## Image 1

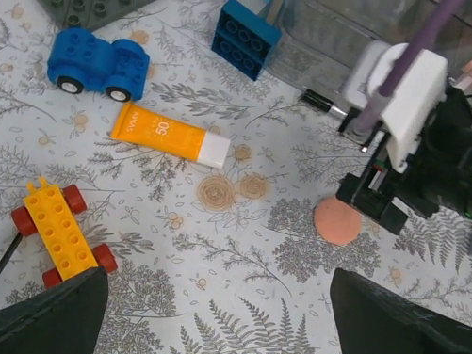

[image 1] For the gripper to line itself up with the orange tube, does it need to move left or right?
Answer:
left
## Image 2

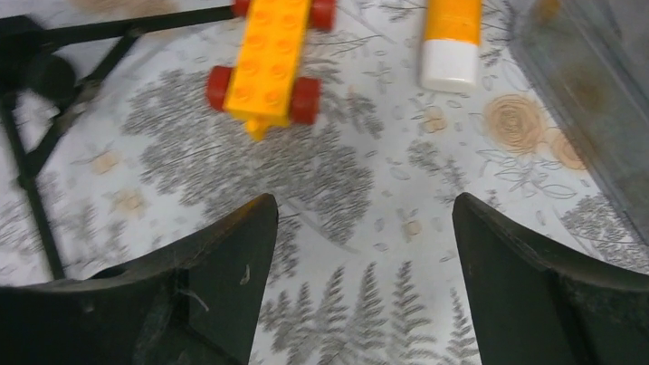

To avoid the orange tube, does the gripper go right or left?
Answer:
left
